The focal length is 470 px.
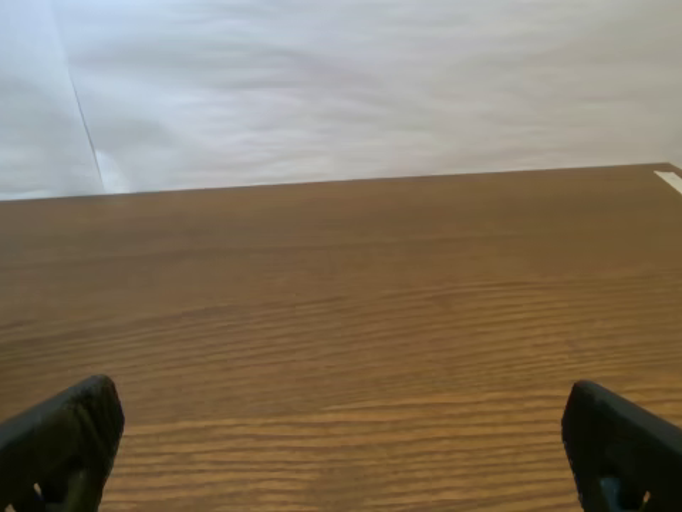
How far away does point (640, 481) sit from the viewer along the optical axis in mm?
73

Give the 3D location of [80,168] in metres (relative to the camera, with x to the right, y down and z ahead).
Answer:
(-0.331, -0.111, 0.587)

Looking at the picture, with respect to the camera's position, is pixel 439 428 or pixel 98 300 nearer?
pixel 439 428

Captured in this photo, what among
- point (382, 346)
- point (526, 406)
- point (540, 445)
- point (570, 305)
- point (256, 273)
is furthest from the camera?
point (256, 273)

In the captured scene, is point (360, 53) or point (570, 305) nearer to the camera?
point (570, 305)

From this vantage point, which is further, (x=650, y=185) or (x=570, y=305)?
(x=650, y=185)

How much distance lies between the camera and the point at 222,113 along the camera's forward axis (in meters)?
0.572

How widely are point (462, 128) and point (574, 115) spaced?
0.155m

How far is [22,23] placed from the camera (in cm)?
49.8

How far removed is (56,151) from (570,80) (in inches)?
25.82

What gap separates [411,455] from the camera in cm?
27.9

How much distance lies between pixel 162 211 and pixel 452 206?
350mm

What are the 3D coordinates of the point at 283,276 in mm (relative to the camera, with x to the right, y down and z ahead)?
(-55, 20, 443)

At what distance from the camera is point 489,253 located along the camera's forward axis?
18.57 inches

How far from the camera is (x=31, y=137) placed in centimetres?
56.0

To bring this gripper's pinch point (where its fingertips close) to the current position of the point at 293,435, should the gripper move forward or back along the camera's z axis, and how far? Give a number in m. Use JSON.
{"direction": "forward", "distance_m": 0.193}

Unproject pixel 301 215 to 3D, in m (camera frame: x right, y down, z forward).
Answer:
(-0.046, -0.047, 0.547)

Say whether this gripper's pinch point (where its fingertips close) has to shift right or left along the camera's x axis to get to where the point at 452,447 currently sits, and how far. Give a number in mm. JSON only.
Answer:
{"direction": "right", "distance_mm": 69}

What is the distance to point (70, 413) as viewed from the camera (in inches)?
3.26

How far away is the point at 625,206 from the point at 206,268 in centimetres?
48.9

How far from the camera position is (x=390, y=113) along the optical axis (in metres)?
0.595

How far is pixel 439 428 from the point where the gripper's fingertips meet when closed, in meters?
0.221

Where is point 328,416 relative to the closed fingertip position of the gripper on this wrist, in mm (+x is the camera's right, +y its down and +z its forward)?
(-8, 74, 206)

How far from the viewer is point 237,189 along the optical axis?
61.2cm

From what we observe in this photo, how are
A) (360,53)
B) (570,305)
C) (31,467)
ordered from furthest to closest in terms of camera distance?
(360,53)
(570,305)
(31,467)

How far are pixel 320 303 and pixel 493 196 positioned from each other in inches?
11.71

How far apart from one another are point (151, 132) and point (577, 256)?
507 mm
